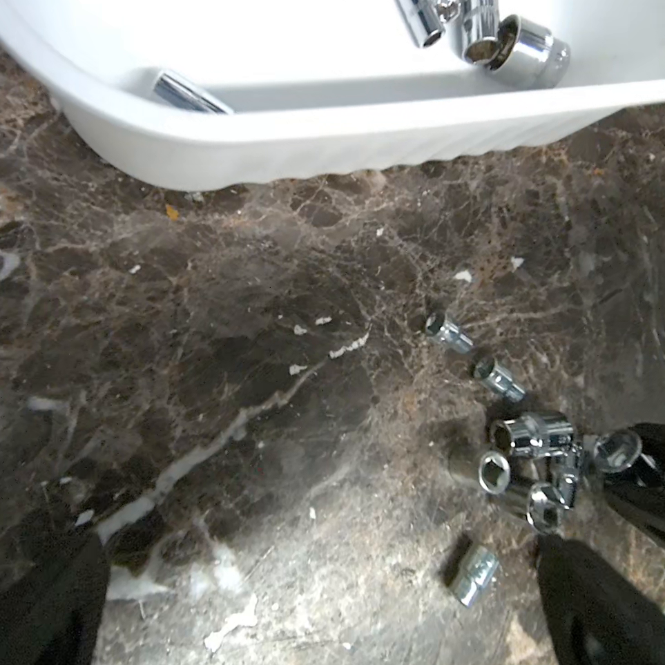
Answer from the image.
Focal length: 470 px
With x increasing to the right across the image, is the x-coordinate of the short socket near 417,8 less than that of the chrome socket near 532,57?
Yes
With x increasing to the right across the image, is the x-coordinate of the chrome socket near 532,57 greater than that of the short socket near 417,8?
Yes
